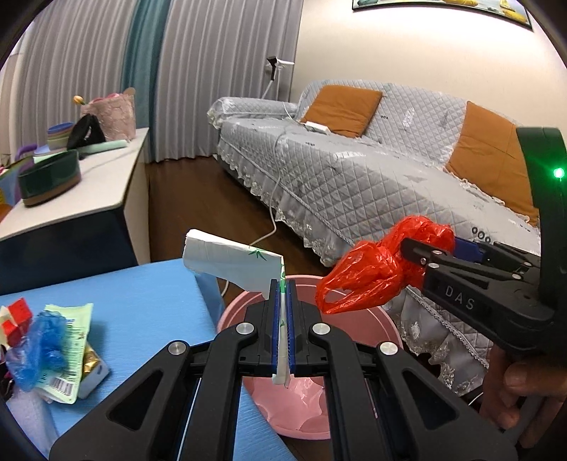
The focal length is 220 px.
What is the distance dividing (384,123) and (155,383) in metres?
1.358

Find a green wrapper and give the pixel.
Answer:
(71, 319)

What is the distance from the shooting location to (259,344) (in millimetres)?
73

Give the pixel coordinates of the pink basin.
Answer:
(304, 411)

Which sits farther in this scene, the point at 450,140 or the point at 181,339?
the point at 450,140

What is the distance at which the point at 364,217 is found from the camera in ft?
1.751

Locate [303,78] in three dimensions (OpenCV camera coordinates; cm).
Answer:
(19.2, -149.3, 175.3)

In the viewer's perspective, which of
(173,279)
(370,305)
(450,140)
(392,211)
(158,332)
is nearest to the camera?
(370,305)

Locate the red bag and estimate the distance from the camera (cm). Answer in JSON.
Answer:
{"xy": [372, 276], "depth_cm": 15.2}

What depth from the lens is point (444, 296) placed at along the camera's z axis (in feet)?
0.276

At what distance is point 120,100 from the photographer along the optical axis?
1.585 ft

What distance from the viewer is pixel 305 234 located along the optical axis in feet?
2.508

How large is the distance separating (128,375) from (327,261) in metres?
0.622

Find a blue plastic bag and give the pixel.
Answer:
[39, 348]

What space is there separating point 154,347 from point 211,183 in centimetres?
135.6

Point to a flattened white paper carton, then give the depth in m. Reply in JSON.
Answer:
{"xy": [234, 264], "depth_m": 0.139}

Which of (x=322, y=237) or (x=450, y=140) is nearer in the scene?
(x=322, y=237)

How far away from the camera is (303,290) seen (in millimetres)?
343

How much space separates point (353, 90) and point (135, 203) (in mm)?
1342

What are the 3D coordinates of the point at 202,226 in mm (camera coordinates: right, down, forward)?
(-368, -22, 942)

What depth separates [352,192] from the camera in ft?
1.820

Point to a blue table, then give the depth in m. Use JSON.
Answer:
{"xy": [141, 311], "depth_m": 0.199}

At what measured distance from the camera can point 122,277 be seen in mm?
232
